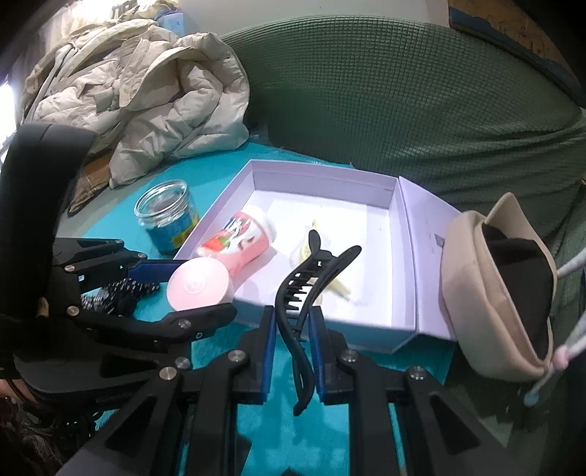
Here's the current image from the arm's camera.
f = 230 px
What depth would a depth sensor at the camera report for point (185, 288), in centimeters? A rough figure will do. 15
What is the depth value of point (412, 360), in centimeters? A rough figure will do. 18
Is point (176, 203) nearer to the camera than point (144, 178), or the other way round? point (176, 203)
